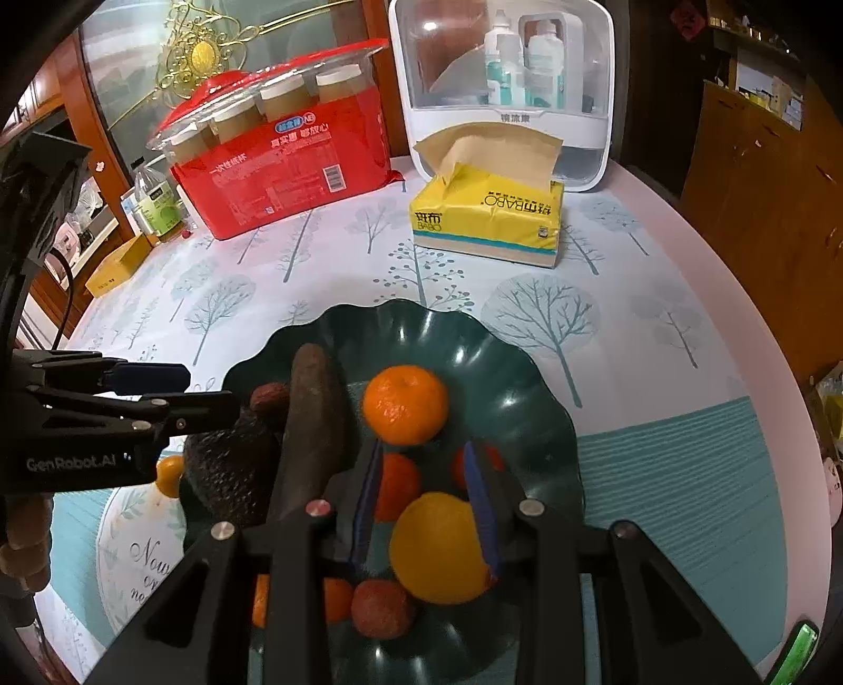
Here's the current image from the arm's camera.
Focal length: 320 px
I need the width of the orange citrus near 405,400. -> 46 millimetres
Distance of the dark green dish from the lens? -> 179 millimetres
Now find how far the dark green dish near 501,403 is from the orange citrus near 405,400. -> 57 millimetres
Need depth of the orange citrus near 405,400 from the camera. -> 161 millimetres
